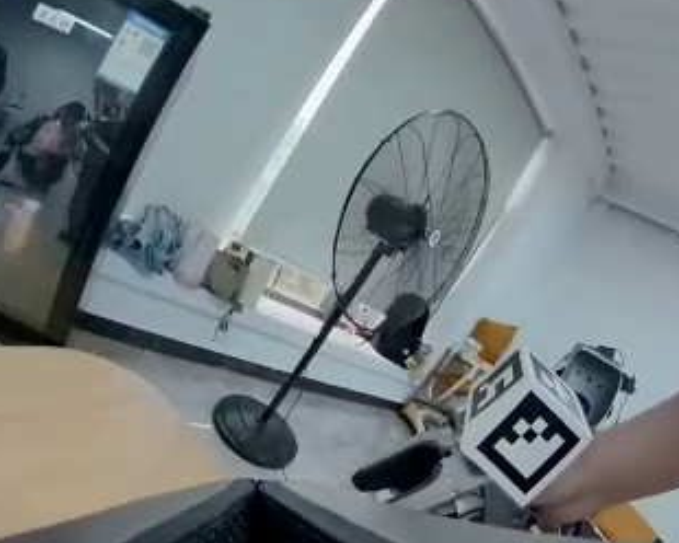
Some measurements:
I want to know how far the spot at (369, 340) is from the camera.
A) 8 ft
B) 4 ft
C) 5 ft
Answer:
A
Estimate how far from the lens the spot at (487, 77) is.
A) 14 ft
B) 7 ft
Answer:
B
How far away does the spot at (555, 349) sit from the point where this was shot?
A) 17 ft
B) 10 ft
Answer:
B
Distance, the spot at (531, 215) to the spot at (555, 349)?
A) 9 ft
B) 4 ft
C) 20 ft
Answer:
B
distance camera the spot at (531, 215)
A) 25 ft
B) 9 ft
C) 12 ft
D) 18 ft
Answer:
B
